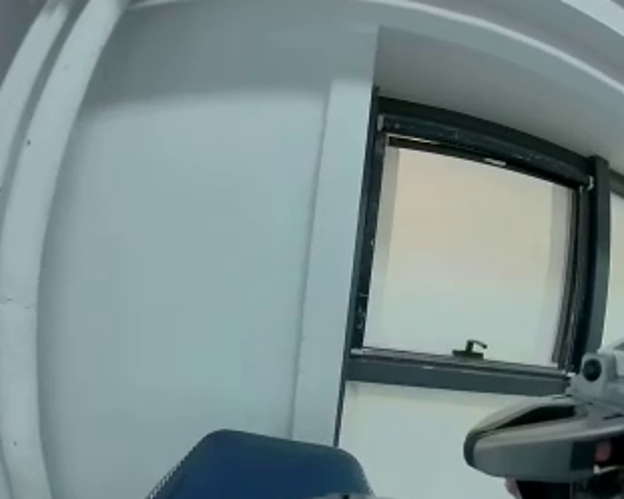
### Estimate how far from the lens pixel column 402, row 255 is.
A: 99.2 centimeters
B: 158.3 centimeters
A

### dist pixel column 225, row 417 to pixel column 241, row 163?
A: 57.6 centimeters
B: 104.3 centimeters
A

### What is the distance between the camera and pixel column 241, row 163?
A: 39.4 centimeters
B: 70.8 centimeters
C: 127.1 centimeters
B

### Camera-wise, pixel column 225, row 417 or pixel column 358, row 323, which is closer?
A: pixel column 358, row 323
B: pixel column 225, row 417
B

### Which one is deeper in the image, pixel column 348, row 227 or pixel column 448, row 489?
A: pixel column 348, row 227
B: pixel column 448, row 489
B

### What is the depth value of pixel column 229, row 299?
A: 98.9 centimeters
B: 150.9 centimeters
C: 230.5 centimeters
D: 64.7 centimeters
D

